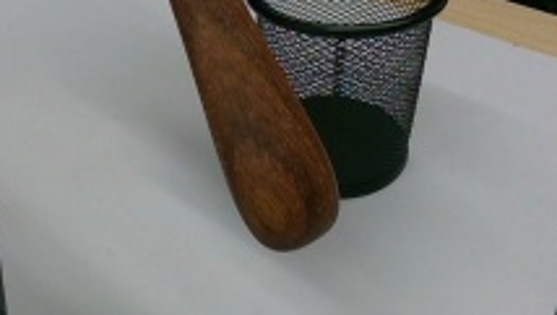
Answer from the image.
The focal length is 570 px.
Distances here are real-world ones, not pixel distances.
Prompt: Tell me the distance between the point at [68, 277] and the point at [199, 113]. Reply in plain English.
Response: From the point at [68, 277] to the point at [199, 113] it is 135 mm.

Prompt: What is the true 3D distance from the point at [316, 230] to the point at [269, 14]? Reply in plain English.
Response: Going straight from the point at [316, 230] to the point at [269, 14] covers 114 mm.

Prompt: Measured from the camera, is the point at [209, 136] farther than the point at [68, 277]? Answer yes or no.
Response: yes

